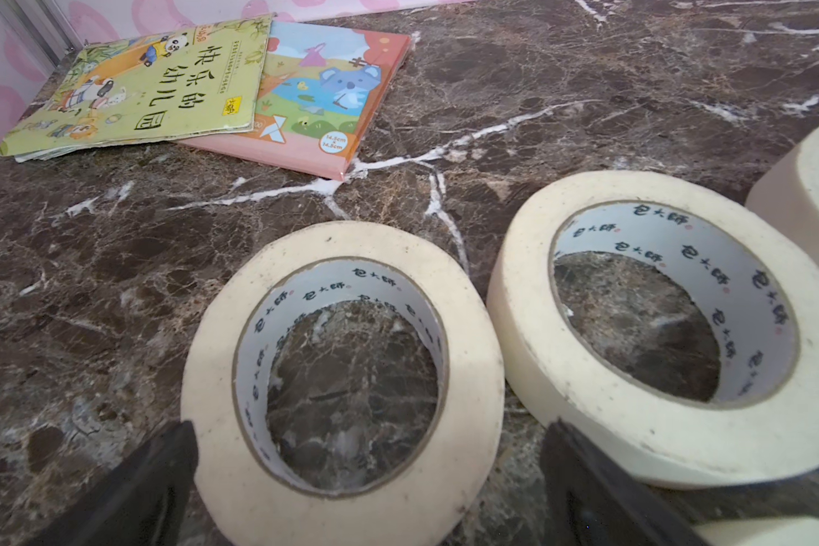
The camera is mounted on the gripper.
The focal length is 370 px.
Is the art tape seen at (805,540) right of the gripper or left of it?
Right
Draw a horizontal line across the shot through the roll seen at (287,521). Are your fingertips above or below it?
Above
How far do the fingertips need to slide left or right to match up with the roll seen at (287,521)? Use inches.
Left by 0.9 inches
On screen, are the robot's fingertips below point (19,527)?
No
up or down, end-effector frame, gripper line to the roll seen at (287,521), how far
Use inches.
Down by 1.3 inches
